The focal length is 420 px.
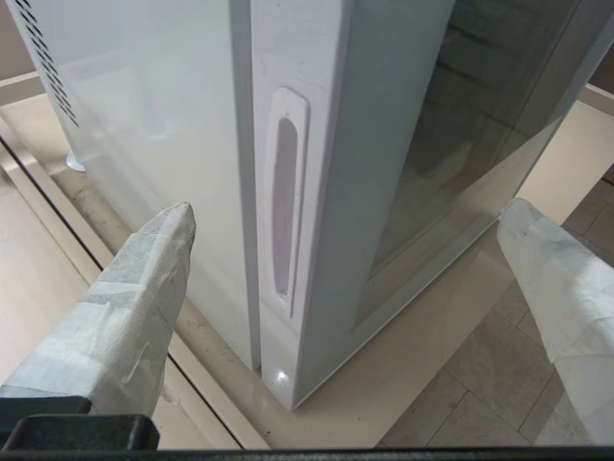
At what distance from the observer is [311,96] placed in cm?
13.4

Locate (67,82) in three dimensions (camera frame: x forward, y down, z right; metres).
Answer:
(0.362, -0.128, -0.207)

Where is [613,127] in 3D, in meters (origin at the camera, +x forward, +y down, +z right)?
(0.735, -0.186, 0.552)

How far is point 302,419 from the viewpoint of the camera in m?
0.371

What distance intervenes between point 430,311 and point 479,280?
82 millimetres

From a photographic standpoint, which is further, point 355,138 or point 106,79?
point 106,79

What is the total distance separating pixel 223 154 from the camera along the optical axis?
0.197m

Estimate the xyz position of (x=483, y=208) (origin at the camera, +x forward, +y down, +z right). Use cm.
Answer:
(42.1, -2.3, 18.1)

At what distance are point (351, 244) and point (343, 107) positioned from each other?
0.091m

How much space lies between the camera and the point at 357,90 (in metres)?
0.137

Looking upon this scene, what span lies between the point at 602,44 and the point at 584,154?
39.4cm

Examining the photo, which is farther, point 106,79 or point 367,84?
point 106,79

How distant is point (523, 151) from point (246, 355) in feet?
1.045

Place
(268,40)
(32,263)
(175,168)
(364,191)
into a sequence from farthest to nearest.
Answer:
(32,263) → (175,168) → (364,191) → (268,40)

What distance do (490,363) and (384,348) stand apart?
1.156 metres

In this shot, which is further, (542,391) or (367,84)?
(542,391)

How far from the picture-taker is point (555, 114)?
0.388m

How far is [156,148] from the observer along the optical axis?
0.267 metres

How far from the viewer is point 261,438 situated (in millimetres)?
339

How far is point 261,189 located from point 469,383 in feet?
4.520

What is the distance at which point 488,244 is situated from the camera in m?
0.525

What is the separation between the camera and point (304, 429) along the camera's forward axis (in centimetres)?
36.6

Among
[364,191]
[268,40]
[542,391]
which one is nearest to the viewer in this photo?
[268,40]
